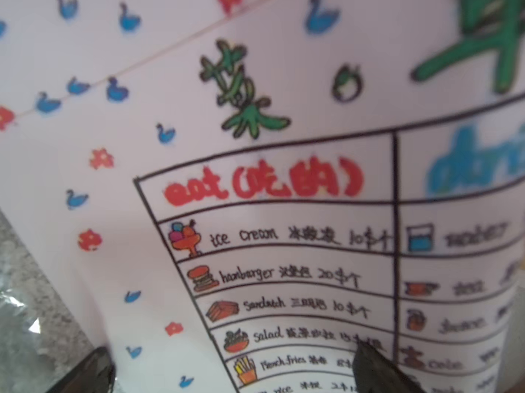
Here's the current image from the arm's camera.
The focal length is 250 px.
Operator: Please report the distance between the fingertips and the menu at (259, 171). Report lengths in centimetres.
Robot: 6.7 centimetres from the fingertips.
